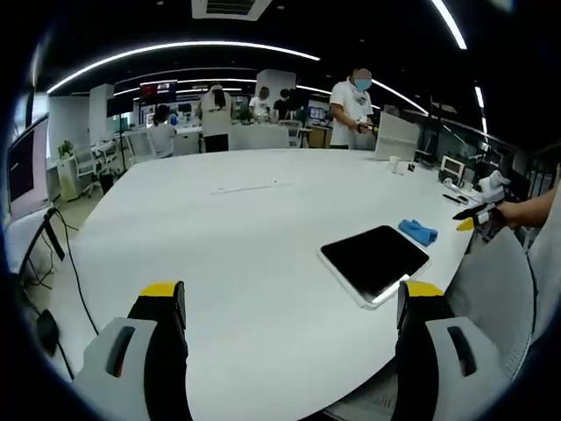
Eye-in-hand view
Give the 3D distance separating the point at x=259, y=259 and the point at x=347, y=84. No need to be exact. 1.9 meters
What's the camera depth reading for the point at x=370, y=167? No need to be exact. 1.1 meters
Estimate how far from the lens the point at x=177, y=107 is. No need to be exact. 4.1 meters
